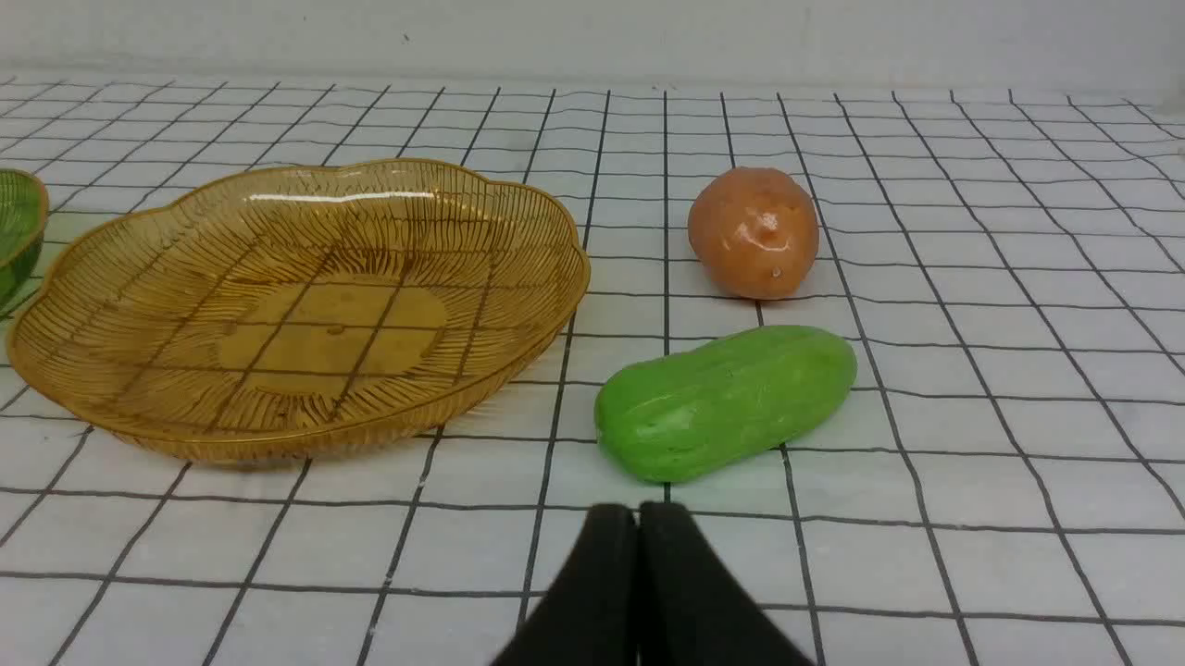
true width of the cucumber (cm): 5.1
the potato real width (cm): 6.7
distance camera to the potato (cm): 40.9
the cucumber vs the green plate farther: green plate
